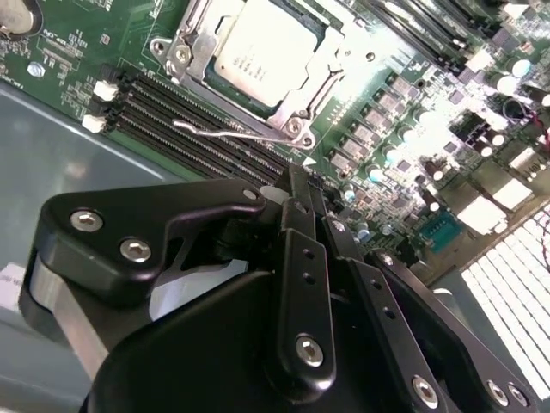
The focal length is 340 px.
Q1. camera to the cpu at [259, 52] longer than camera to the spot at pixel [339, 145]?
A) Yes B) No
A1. B) No

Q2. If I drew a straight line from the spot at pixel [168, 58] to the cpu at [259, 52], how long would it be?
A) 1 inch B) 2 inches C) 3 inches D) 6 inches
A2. B) 2 inches

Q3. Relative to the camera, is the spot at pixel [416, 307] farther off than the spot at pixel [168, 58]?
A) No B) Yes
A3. A) No

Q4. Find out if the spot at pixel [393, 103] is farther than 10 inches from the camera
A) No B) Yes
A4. A) No

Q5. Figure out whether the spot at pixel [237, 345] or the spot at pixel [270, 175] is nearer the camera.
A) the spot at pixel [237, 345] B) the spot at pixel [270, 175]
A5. A) the spot at pixel [237, 345]

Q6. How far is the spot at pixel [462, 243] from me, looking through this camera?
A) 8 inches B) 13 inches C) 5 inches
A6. A) 8 inches

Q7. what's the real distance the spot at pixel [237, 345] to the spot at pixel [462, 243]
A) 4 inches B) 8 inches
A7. B) 8 inches

